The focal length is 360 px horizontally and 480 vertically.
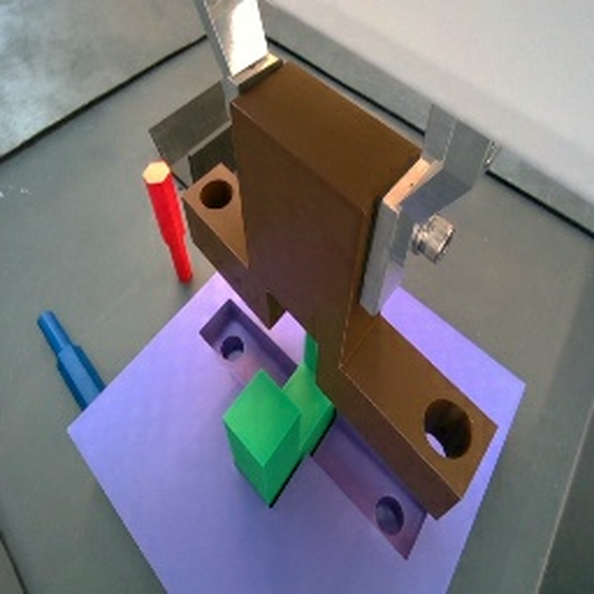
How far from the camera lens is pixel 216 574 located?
0.206m

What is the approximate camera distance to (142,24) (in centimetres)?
55.2

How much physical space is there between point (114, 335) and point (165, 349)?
0.101 metres

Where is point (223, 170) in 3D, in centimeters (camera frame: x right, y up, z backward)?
(-4.1, 6.1, -22.7)

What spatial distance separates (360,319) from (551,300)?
310mm

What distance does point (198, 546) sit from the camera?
0.213 m

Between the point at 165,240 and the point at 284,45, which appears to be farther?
the point at 284,45

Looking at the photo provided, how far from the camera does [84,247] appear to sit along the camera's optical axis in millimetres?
396

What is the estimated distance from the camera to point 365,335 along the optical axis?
173mm

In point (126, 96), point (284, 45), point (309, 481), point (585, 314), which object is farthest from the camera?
point (284, 45)

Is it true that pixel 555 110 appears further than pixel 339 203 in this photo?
No

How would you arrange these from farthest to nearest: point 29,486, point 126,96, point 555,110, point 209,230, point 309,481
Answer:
point 126,96 → point 29,486 → point 309,481 → point 209,230 → point 555,110

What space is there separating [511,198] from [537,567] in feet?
0.999

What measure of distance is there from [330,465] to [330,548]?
0.157 feet

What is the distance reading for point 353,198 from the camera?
0.362 ft

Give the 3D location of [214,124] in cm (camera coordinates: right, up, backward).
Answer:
(-9.9, 17.4, -47.8)

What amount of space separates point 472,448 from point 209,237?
15.7cm

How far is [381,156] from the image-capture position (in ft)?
0.391

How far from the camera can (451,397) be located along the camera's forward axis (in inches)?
6.32

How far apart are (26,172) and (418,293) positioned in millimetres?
485

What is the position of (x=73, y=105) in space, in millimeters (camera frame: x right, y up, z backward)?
(-302, 203, -501)

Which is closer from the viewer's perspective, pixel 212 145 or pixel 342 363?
pixel 342 363

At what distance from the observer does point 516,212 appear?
0.419 meters
